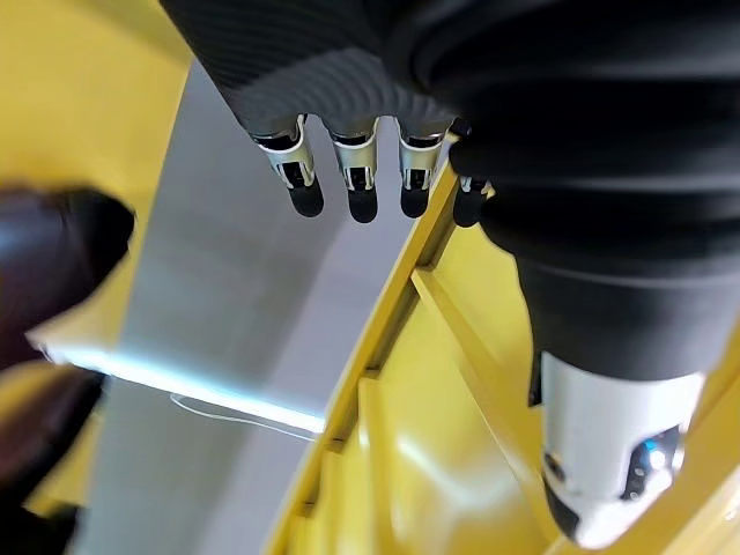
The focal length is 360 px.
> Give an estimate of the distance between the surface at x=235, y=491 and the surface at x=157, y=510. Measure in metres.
roughly 0.223m
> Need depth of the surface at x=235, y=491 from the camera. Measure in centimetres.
I'd say 101.4cm.
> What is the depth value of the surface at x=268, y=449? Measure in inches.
Somewhere near 38.2in.
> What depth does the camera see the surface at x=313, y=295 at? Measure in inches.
Looks like 33.1in.
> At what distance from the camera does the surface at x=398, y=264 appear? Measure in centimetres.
Approximately 45.5cm.
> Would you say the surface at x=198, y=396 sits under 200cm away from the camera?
Yes
